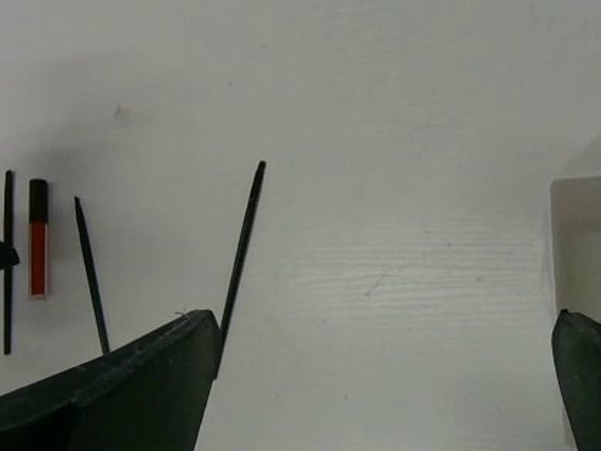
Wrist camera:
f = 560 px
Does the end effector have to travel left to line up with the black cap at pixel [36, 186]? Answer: Yes
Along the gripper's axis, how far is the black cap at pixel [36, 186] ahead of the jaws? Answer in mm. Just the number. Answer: 261
